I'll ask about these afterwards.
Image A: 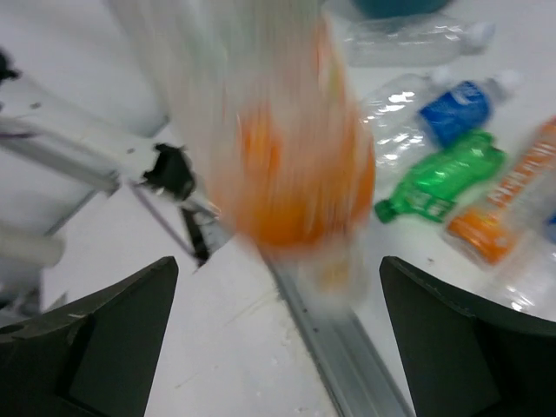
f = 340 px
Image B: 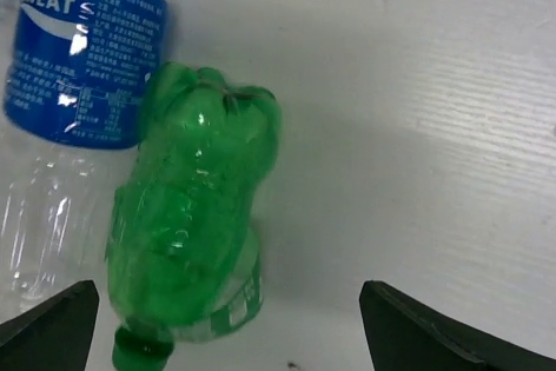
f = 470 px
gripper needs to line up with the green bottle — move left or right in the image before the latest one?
Right.

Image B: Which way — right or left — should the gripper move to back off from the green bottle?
Right.

